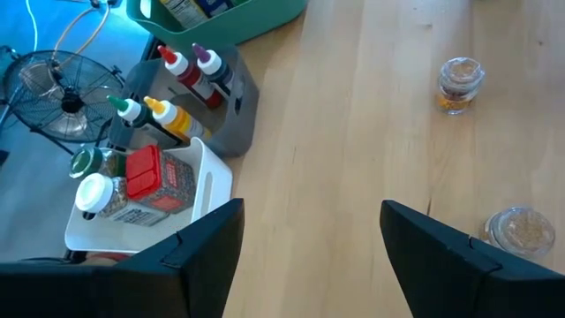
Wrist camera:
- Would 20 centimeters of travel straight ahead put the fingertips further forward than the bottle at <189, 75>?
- Nope
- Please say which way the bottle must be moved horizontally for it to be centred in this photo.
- Right
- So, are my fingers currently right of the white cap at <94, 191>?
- Yep
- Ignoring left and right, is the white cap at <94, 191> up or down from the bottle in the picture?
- Down
